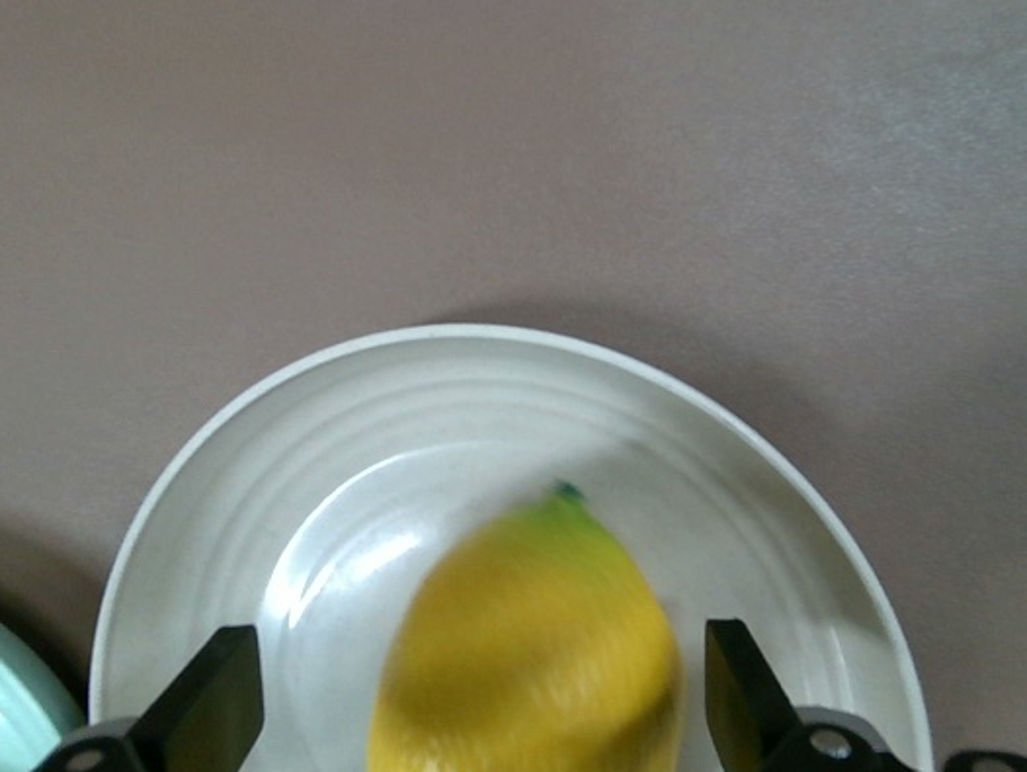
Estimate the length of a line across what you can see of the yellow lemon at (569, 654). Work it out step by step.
Actual size ≈ 6.0 cm
Endpoints: (389, 654), (680, 654)
Apparent size = 680 - 389 = 291 px
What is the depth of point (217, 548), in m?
0.189
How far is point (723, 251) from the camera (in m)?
0.180
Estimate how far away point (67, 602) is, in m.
0.223
